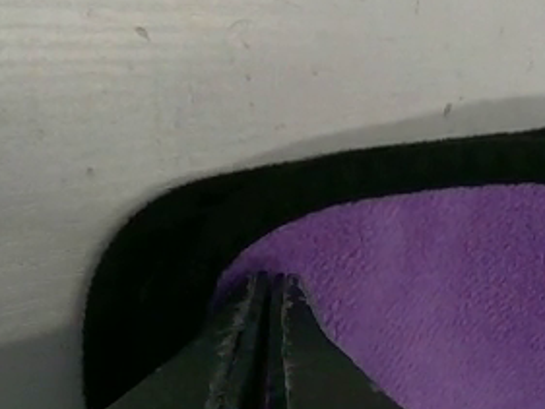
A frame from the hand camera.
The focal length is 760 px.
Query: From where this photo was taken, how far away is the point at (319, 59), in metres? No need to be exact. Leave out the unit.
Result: 0.16
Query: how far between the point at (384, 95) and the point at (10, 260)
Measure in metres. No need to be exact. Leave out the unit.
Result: 0.09
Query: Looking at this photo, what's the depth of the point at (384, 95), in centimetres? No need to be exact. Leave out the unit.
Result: 17
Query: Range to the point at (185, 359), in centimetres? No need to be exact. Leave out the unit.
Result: 10
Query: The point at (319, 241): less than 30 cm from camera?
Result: Yes
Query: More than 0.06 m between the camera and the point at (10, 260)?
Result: Yes
